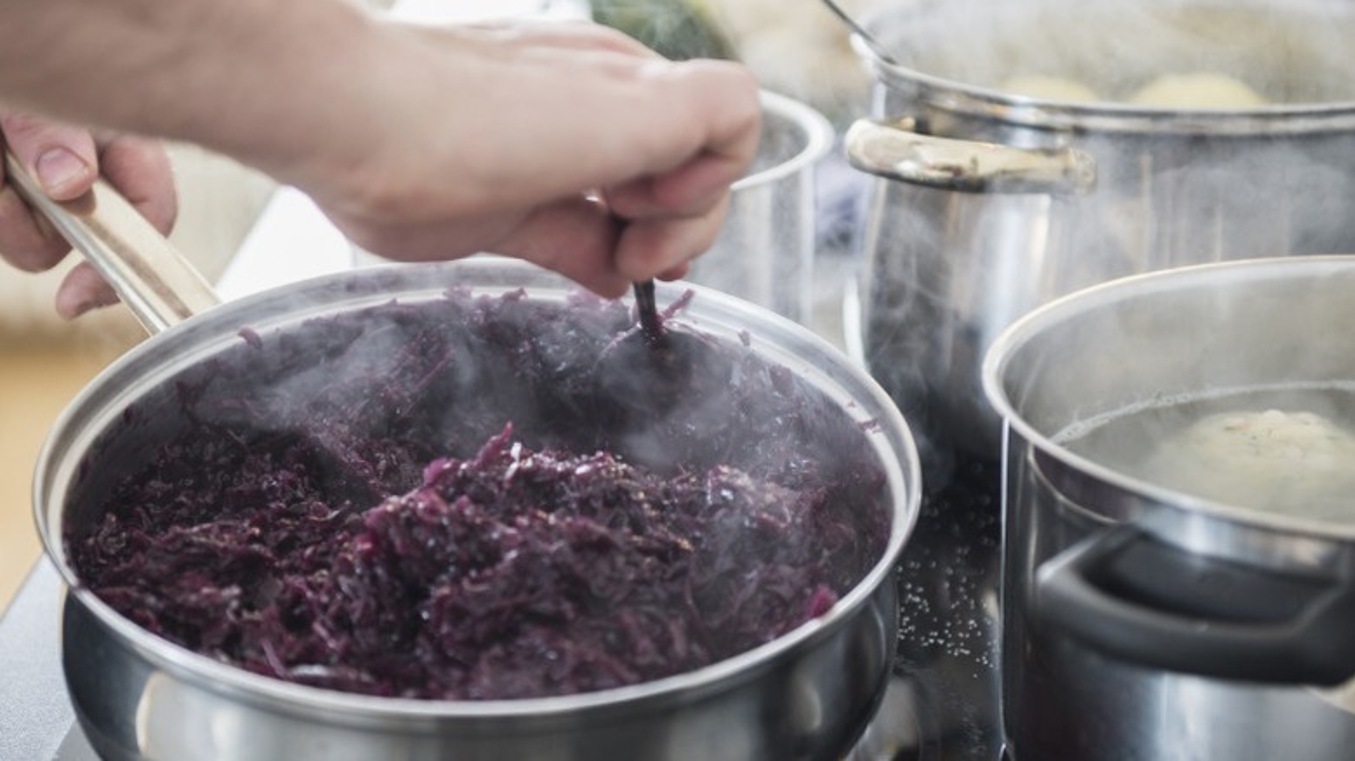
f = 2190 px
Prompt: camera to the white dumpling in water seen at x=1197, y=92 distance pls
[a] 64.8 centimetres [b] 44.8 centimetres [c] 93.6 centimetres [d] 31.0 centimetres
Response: c

